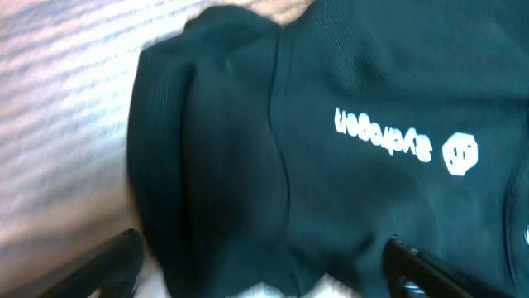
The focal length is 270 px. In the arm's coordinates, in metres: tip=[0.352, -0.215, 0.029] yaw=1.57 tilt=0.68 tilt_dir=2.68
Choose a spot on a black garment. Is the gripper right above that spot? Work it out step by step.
Black garment: pixel (279, 181)
Where the gripper would land: (243, 233)
Error right in the picture ~ 0.018 m
Error up in the picture ~ 0.023 m
Picture right, in the arm's axes = (cos(yaw), sin(yaw)) = (cos(1.57), sin(1.57)) = (0.001, 1.000)
Picture up, in the arm's axes = (-sin(yaw), cos(yaw)) = (-1.000, 0.001)
Move = error right * picture right + error up * picture up = 0.018 * (0.001, 1.000) + 0.023 * (-1.000, 0.001) = (-0.023, 0.018) m
New position = tip + move = (0.352, -0.215) + (-0.023, 0.018) = (0.329, -0.197) m
Distance to move = sqrt((-0.023)**2 + 0.018**2) = 0.029 m
Lined up (within 0.02 m)? 0.029 >= 0.02, so no
